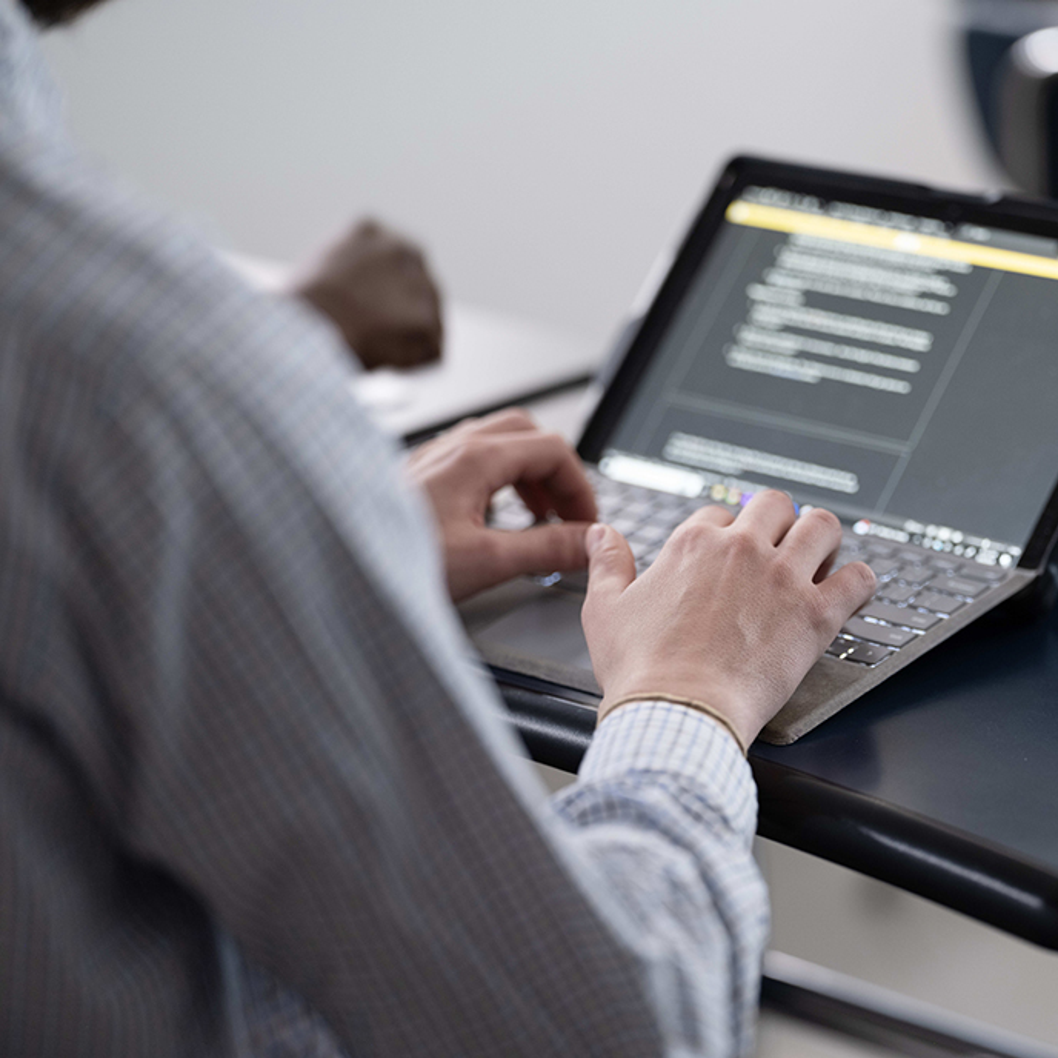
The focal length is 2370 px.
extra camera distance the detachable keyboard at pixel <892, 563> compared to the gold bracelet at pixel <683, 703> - 17.3 cm
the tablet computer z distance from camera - 122.9 cm
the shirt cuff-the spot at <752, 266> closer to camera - The shirt cuff
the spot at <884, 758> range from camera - 103.3 cm
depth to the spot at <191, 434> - 78.9 cm
